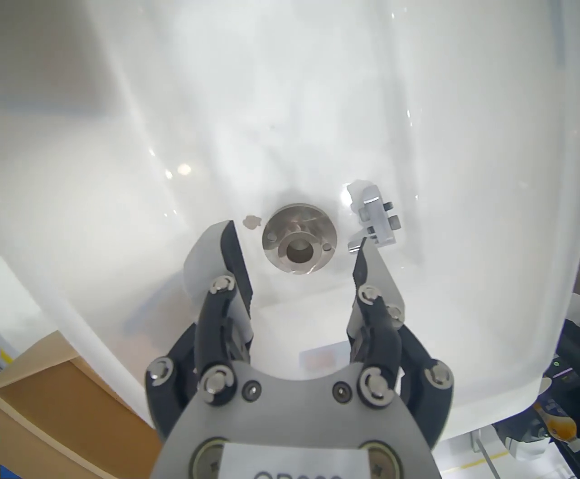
Assess if the spot at pixel (371, 333) is at a larger distance from the camera than the spot at pixel (137, 116). True or false?

False.

Please verify whether the lens is less than 27 centimetres from the spot at pixel (176, 150). True or false?

True.

Which of the spot at pixel (478, 457) and the spot at pixel (243, 317) is at the front, depth-wise?

The spot at pixel (243, 317).

From where this photo was taken, how far away is the spot at pixel (202, 183)?

Approximately 15.2 centimetres.

how far apart the spot at pixel (371, 333) and the spot at pixel (478, 457)

Approximately 246.2 centimetres.

How far is it from the spot at pixel (202, 183) over to the spot at pixel (243, 317)?

Approximately 10.3 centimetres.

Estimate the camera's range to the spot at pixel (486, 95).

Approximately 13.3 centimetres.

